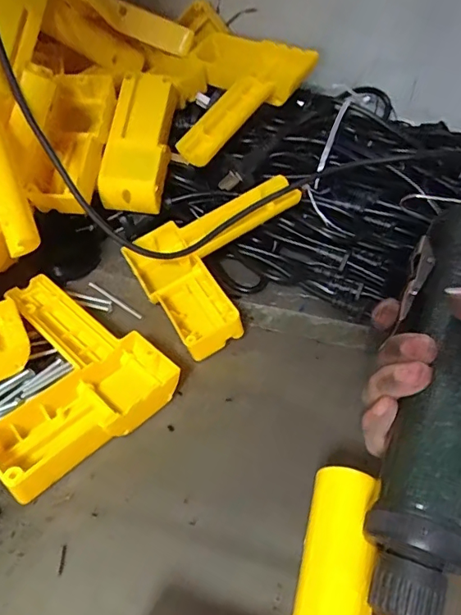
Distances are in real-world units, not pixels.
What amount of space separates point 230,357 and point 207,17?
0.335 meters

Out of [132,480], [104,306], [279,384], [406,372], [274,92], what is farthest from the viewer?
[274,92]

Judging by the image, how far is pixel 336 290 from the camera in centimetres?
38.6

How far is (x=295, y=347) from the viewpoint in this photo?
1.166ft

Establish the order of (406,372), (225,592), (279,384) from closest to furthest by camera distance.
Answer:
(406,372)
(225,592)
(279,384)

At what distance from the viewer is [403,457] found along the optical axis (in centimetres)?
20.5

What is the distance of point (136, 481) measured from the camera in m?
0.284

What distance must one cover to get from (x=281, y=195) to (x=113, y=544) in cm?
26.6

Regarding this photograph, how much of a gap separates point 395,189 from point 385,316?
206 mm

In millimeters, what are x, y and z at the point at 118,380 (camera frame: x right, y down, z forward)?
(-75, 49, 328)

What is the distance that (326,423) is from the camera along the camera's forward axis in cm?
31.4

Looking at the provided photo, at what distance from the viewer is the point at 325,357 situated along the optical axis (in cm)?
35.1

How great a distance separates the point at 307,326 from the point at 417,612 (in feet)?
0.691

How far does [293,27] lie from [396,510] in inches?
18.59

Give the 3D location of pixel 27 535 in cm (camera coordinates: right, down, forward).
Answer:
(-11.0, 12.3, 26.4)

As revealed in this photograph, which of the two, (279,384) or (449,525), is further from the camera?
(279,384)

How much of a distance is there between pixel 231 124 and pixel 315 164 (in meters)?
0.079

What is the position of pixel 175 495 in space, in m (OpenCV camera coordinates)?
(-0.031, 0.107, 0.277)

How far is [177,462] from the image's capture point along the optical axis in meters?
0.292

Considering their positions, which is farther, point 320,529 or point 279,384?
point 279,384

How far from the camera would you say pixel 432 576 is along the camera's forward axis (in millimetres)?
185

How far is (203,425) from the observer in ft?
1.021

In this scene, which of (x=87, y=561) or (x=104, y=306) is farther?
(x=104, y=306)
